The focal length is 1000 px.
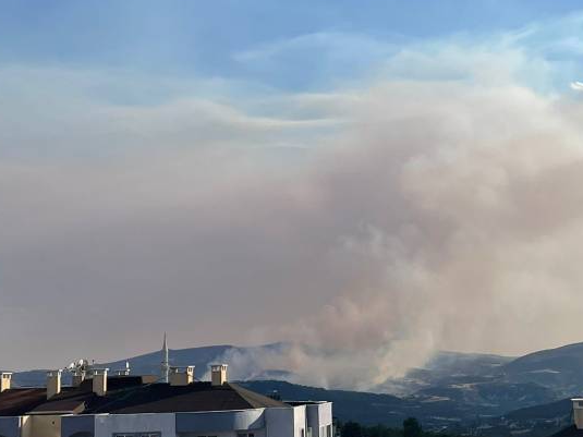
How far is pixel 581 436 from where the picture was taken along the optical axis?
5145 centimetres

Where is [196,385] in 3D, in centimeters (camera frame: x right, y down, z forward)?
(-628, 1114, 6776)

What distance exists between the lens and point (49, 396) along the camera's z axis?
70.1 m

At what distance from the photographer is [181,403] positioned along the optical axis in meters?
63.6

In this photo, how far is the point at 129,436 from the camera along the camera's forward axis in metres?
60.4

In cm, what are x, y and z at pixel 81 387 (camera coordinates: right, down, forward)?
(-1502, 1210, 7328)

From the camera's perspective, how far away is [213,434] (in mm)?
60572

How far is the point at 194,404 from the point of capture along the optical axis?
63.1m

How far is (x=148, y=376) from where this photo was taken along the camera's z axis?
77063mm

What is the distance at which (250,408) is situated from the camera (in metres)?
62.0

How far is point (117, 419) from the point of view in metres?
60.4

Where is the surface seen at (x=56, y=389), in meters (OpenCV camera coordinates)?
(-16.33, 11.90, 71.29)
